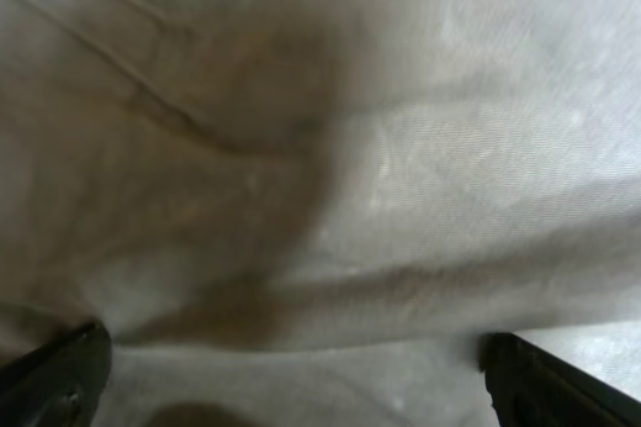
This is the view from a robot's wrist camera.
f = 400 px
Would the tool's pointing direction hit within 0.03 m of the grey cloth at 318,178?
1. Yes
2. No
2
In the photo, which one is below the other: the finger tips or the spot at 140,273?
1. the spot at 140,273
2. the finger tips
2
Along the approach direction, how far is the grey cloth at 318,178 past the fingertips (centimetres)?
0.9 cm
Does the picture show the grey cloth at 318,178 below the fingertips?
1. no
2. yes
1
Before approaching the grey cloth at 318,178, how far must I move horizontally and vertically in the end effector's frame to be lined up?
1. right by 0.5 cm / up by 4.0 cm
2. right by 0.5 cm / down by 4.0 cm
1
